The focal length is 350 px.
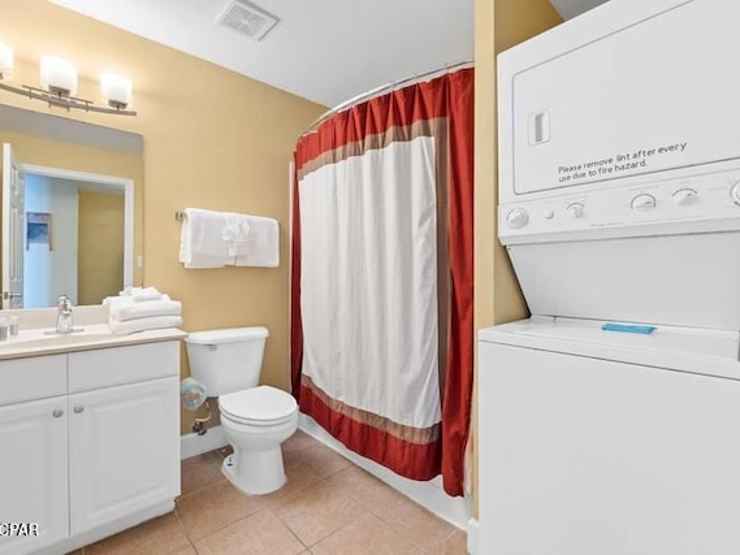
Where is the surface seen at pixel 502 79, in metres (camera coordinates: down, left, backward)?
(-0.62, -0.41, -1.12)

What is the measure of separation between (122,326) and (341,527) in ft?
4.40

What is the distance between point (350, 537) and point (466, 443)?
629 millimetres

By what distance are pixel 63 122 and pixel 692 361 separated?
2.58 m

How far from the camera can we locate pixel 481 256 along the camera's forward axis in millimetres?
1247

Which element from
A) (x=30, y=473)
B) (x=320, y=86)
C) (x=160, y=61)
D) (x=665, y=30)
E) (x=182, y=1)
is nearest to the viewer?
(x=665, y=30)

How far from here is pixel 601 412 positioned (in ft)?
2.64

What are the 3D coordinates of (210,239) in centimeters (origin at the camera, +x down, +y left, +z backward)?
(-23, 96, -208)

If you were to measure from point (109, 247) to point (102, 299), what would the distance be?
28 cm

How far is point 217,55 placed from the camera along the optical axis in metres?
2.12

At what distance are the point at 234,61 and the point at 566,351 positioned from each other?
2401 mm

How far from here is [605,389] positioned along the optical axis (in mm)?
802

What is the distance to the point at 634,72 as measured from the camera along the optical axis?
874 mm

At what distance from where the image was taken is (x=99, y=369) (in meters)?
1.39

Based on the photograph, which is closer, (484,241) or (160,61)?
(484,241)

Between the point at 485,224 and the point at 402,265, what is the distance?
0.54 metres

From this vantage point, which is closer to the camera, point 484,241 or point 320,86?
point 484,241

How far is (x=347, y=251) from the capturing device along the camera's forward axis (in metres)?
1.97

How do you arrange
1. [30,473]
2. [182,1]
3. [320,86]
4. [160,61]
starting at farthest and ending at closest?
1. [320,86]
2. [160,61]
3. [182,1]
4. [30,473]

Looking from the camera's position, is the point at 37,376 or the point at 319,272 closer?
the point at 37,376

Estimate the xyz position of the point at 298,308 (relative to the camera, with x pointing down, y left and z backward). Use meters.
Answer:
(0.22, 0.51, -2.48)

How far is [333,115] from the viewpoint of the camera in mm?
2039

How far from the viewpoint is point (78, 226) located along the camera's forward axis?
71.1 inches
